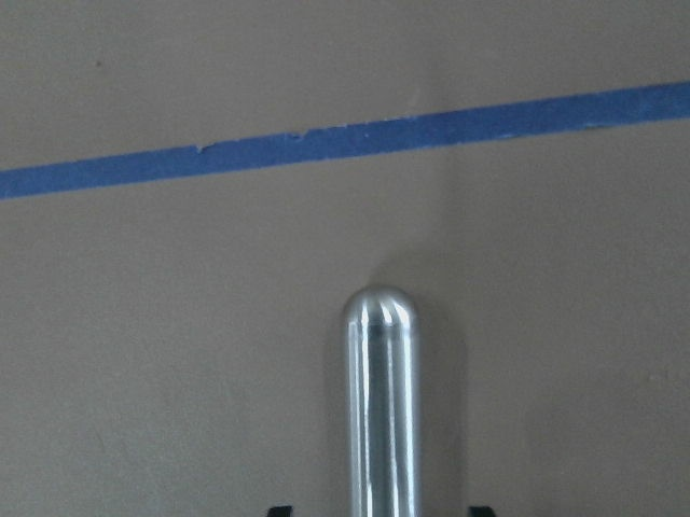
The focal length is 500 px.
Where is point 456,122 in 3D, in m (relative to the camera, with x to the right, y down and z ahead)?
(0.033, -0.041, 0.148)

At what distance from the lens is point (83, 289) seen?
0.180 metres

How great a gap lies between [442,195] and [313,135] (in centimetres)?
4.4

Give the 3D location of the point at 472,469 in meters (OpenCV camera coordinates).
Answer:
(0.044, 0.071, 0.172)

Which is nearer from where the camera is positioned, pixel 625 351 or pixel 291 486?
pixel 625 351

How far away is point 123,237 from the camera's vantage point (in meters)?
0.173

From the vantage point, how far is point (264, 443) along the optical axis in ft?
0.601

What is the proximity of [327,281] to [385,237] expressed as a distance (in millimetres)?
24

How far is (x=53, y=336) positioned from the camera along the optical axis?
0.614 feet

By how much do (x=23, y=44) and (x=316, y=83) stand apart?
99 mm

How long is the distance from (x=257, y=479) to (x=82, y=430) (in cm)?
7.2

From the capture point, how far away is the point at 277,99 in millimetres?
154

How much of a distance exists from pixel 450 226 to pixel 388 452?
7.5 cm

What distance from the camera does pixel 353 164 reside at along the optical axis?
0.155m

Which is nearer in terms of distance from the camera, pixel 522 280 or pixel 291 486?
pixel 522 280

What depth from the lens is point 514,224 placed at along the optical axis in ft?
0.499

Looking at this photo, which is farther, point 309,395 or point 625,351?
point 309,395

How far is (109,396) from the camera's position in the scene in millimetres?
189

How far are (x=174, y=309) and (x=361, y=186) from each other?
0.079m

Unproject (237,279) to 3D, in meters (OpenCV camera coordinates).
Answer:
(-0.037, 0.006, 0.170)

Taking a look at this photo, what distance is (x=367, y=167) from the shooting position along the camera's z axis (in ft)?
0.509
